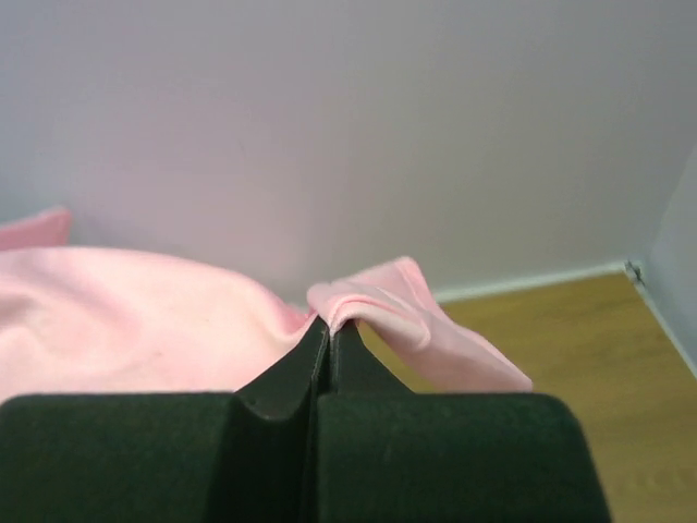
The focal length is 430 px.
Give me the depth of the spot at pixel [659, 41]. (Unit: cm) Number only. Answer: 42.2
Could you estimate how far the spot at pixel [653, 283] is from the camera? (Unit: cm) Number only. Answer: 64.4
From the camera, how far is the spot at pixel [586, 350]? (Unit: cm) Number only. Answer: 59.1
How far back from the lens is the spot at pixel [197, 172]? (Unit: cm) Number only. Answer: 51.0
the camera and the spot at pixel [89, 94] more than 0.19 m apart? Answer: Yes
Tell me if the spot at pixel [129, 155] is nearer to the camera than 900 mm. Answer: Yes
